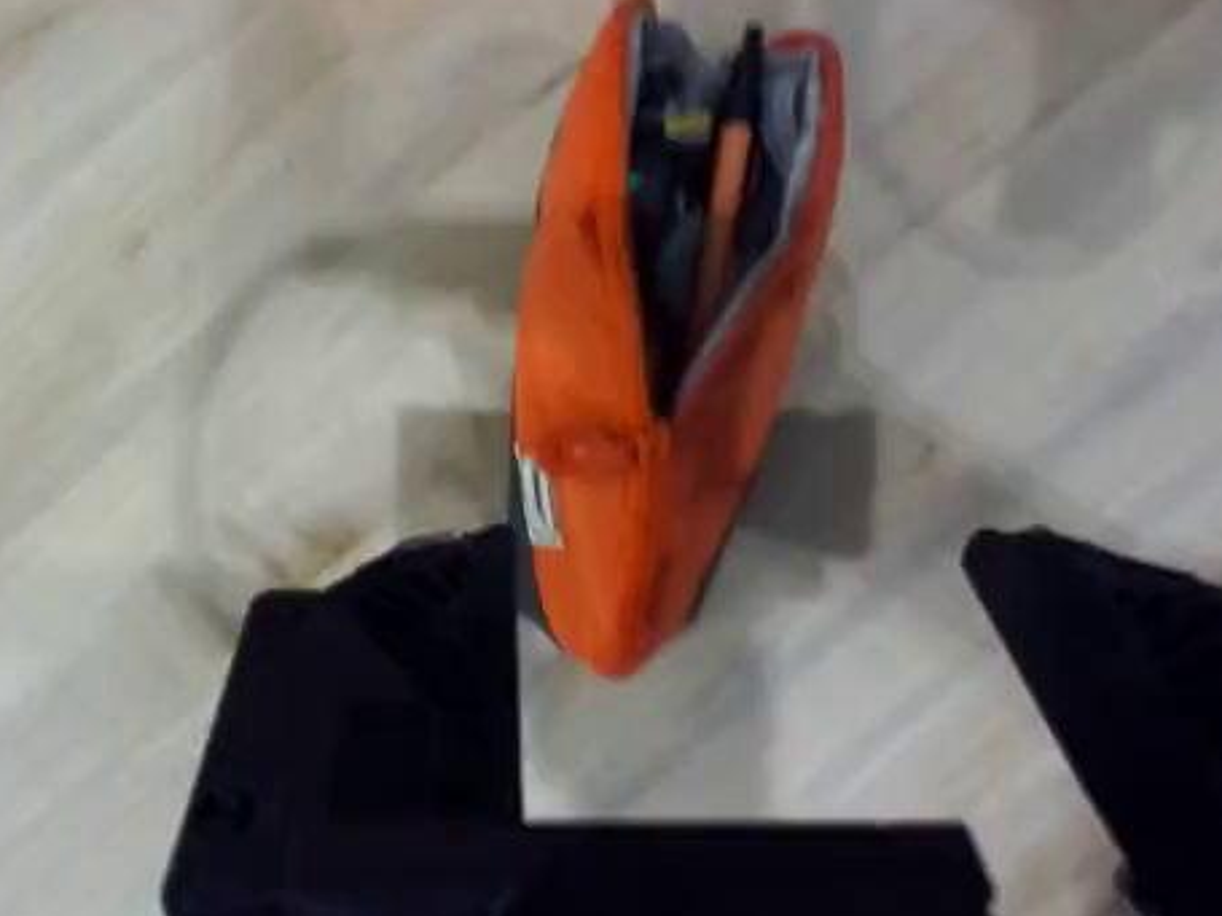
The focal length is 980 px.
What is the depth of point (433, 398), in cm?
38.7
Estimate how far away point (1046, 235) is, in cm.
39.0
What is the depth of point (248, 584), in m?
0.392
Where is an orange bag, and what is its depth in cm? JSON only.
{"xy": [653, 390], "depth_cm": 29.8}
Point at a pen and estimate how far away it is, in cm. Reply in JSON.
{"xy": [729, 186], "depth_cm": 33.6}
